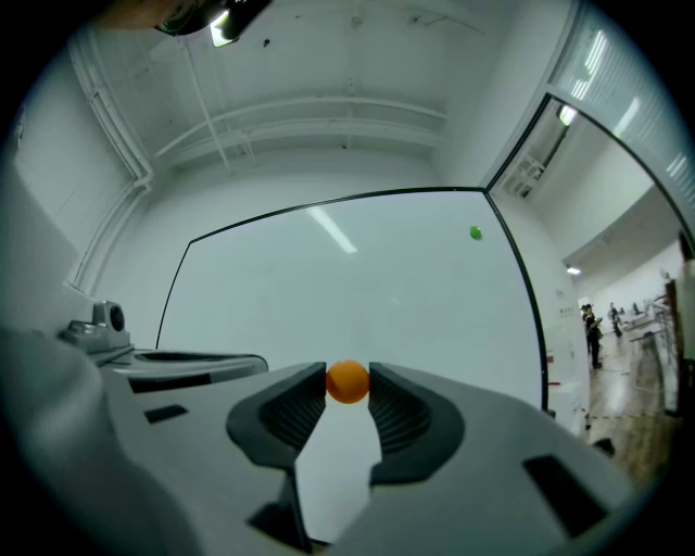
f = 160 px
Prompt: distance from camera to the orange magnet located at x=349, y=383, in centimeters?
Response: 10.2cm

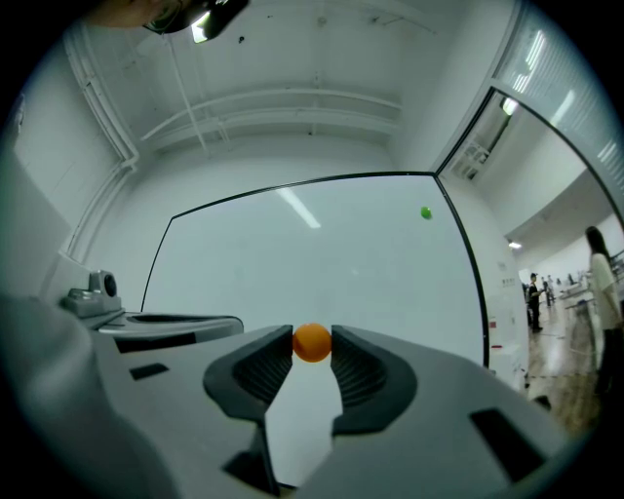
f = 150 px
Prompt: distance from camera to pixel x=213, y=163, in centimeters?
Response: 148.5cm

